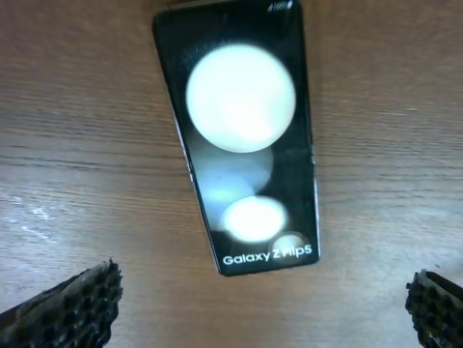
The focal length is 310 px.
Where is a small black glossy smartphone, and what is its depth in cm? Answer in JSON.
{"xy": [229, 43], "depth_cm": 14.5}
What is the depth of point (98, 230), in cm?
20.1
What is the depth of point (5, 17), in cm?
14.6
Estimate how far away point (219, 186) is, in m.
0.18
